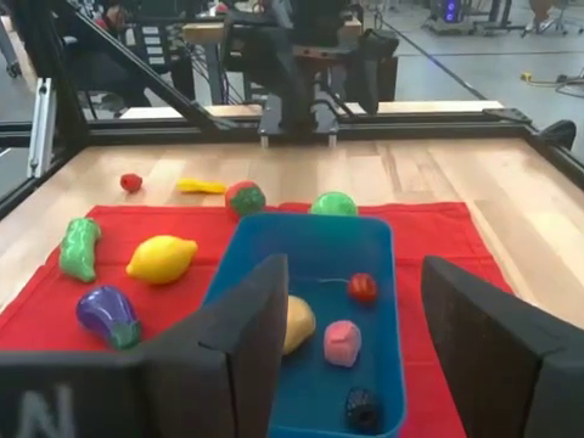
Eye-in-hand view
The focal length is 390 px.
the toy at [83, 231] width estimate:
3 cm
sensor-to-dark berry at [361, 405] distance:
24 cm
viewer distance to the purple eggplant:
30 cm
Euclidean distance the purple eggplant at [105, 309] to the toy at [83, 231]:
12 cm
